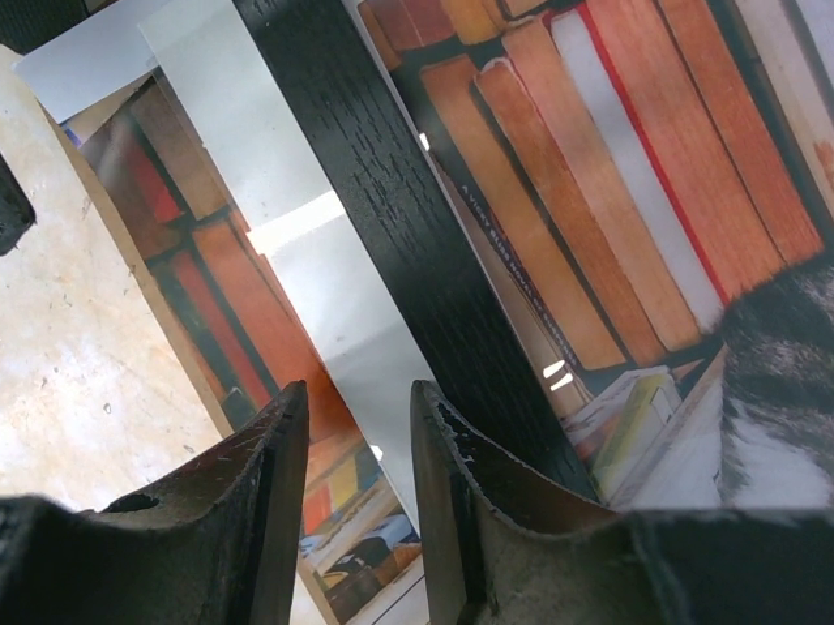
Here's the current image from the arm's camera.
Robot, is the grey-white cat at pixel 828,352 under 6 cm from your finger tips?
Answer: no
